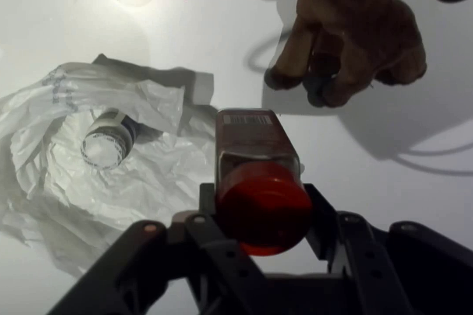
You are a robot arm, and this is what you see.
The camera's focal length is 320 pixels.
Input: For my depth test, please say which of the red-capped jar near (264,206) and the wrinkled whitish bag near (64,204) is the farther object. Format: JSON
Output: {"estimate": "wrinkled whitish bag"}
